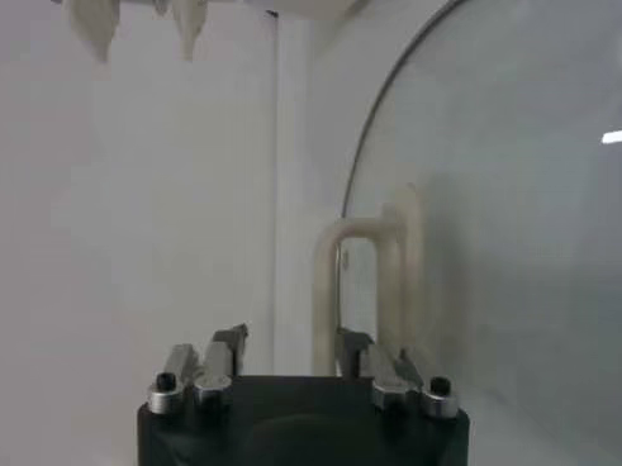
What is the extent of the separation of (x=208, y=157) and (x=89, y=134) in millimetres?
158

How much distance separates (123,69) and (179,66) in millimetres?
73

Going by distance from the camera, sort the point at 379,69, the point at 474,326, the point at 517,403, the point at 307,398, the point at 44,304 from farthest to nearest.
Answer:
the point at 44,304 > the point at 379,69 > the point at 474,326 > the point at 517,403 > the point at 307,398

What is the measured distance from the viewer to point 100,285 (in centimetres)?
54.2

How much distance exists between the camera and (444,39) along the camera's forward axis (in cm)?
22.1

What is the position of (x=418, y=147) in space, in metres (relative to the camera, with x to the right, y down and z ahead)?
(0.061, -0.049, 0.246)

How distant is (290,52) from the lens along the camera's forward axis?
0.491m

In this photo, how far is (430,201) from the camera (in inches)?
9.31

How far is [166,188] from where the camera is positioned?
0.556 metres

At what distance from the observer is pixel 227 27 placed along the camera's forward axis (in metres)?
0.561

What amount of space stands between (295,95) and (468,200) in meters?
0.321

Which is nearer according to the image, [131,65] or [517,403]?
[517,403]

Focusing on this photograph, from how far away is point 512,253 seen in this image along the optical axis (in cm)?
18.2

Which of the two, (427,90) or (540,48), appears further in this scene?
(427,90)

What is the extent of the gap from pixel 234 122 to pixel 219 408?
0.483 m

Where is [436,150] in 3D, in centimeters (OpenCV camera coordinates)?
(6.7, -4.5, 23.0)

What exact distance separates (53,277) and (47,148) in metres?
0.170

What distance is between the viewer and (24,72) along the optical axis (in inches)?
19.73

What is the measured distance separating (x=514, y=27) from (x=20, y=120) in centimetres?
56.4

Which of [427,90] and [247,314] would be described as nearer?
[427,90]

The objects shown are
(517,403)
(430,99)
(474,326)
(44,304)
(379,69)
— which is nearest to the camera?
(517,403)

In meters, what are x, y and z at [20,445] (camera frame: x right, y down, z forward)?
(-0.396, 0.289, 0.530)

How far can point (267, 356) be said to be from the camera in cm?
60.8
